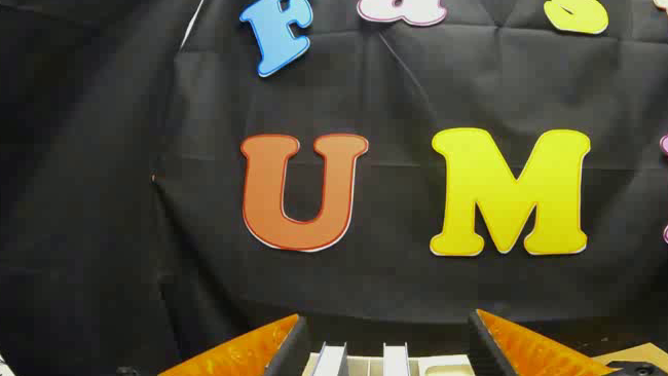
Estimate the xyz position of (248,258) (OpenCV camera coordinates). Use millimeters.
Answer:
(-193, 174, 689)

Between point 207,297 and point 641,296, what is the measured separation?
102.2 centimetres

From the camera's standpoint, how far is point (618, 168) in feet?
1.58

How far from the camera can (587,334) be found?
48.3 cm

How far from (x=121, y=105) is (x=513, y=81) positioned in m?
0.90

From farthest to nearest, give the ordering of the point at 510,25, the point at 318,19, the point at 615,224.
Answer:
the point at 318,19 > the point at 510,25 > the point at 615,224

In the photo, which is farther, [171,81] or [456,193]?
[171,81]

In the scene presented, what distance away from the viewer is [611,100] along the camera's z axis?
48.8 cm

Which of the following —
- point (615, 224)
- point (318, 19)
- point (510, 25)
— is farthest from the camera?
point (318, 19)

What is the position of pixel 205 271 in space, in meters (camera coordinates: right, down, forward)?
(-0.314, 0.223, 0.714)

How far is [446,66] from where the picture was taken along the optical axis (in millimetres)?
626

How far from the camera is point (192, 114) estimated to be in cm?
73.7

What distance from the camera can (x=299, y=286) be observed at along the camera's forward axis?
2.156 feet

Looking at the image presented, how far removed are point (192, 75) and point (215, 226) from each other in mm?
438

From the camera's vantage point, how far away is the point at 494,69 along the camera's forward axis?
59.6cm

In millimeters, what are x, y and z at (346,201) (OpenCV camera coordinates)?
(25, 32, 649)

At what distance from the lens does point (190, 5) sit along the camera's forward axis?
77.5 cm

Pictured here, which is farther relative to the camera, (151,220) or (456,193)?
(151,220)

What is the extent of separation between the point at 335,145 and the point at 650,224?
718mm

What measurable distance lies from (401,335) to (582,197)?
48.7cm

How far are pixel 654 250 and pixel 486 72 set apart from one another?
23.47 inches

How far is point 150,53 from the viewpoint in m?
0.69
